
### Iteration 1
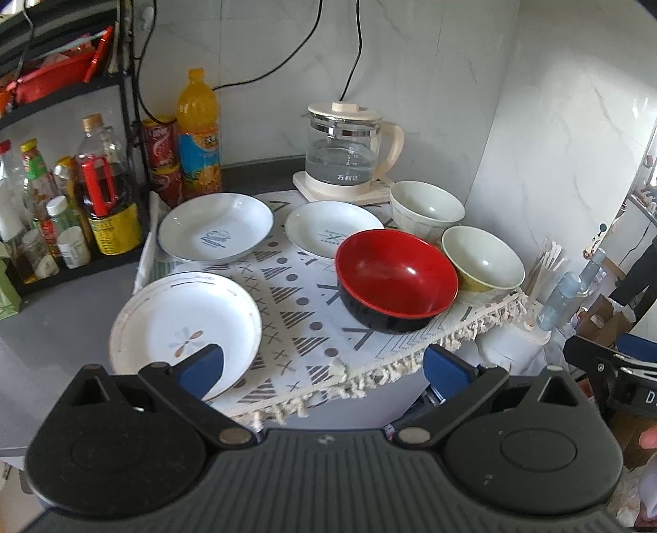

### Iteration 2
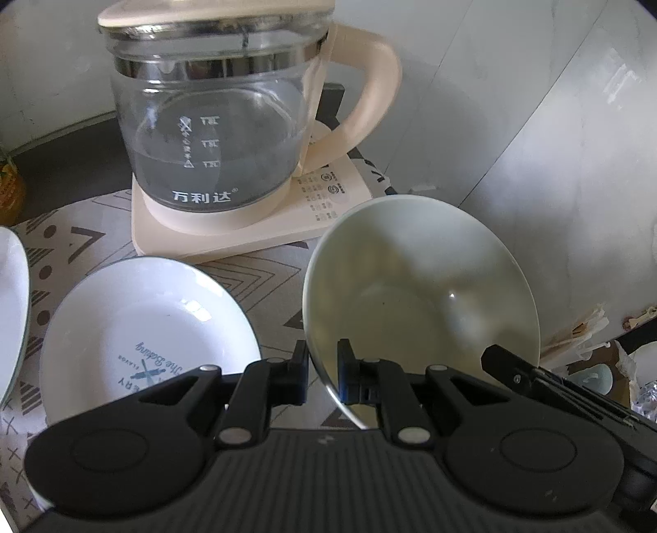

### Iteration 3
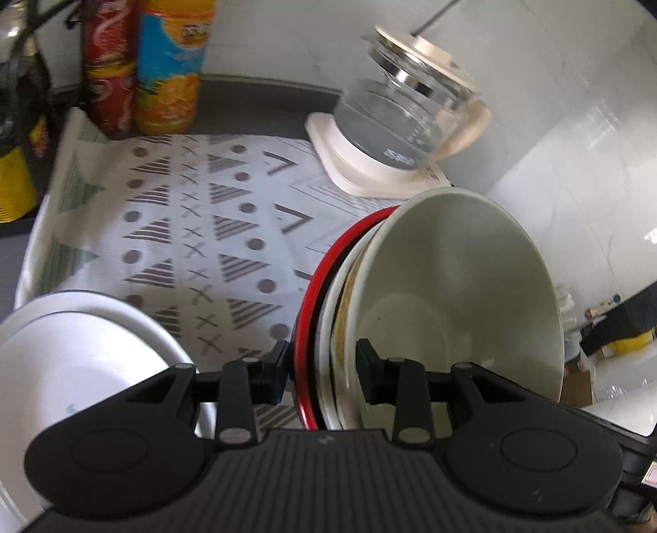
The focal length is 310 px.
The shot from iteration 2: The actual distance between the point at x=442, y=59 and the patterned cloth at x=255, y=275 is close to 439 millimetres.
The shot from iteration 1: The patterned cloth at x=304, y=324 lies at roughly 416 millimetres from the camera.
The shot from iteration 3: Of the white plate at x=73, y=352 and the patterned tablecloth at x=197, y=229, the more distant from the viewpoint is the patterned tablecloth.
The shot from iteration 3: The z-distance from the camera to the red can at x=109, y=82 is 230 millimetres.
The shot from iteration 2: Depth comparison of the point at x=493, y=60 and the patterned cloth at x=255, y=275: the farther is the point at x=493, y=60.
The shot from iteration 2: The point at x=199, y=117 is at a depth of 144 millimetres.
